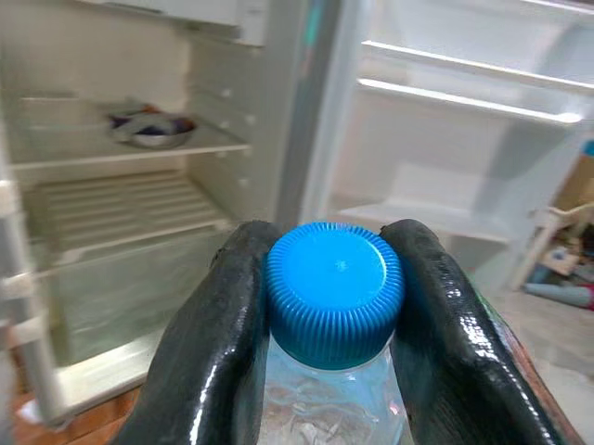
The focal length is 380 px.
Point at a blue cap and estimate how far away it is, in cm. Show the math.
Pixel: (335, 278)
Endpoints: (335, 223), (335, 369)
Size in pixels = 369 - 223 = 146 px
Real size ≈ 3.1 cm
Depth = focal length · real size / size in pixels = 380 · 3.1 / 146 = 8.1 cm
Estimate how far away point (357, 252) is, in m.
0.080
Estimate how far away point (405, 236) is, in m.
0.082
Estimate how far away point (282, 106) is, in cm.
63.4
